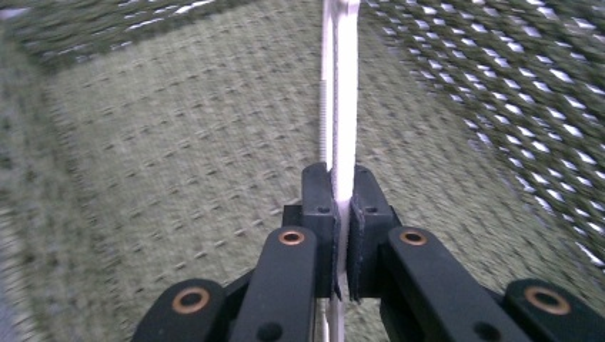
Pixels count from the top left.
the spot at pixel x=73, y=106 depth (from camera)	220 mm
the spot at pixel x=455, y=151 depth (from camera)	220 mm
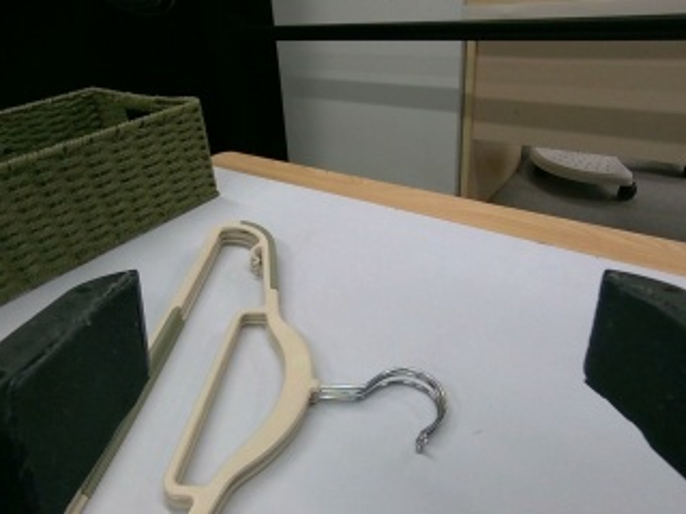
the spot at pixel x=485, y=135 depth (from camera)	1519 mm
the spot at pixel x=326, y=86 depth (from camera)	1730 mm
